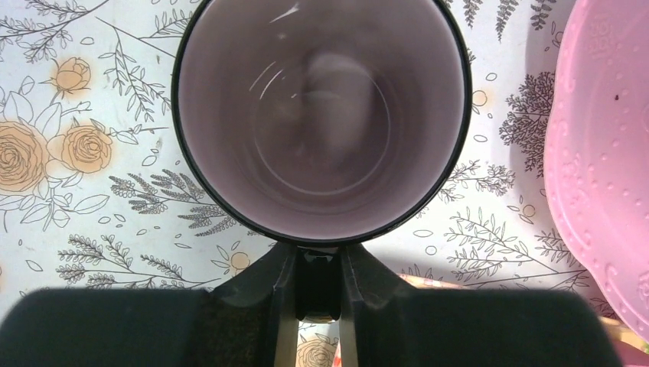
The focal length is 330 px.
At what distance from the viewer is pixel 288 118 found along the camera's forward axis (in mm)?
146

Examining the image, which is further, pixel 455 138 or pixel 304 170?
pixel 304 170

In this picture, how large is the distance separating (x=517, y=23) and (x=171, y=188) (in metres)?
0.213

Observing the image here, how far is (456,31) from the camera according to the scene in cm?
9.8

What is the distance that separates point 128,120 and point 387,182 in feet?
0.472

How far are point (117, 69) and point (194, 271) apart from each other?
0.118m

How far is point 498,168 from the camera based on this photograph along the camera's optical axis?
0.616 feet

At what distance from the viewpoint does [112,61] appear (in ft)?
0.573

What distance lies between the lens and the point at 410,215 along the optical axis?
0.104 meters

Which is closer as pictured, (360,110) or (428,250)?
(360,110)

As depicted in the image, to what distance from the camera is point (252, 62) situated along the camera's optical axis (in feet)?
0.407

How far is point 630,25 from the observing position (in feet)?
0.586

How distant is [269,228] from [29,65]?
0.571 ft

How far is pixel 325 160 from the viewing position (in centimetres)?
14.8

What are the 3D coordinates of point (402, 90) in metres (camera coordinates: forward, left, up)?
(0.129, -0.030, 0.038)

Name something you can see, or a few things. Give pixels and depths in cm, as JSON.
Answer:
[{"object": "mug", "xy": [321, 115], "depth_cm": 14.7}, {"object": "desk", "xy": [92, 191], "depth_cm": 17.9}]

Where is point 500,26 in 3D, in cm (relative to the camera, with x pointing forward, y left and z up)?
(18.2, -9.7, 9.0)

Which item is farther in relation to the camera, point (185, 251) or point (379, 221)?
point (185, 251)
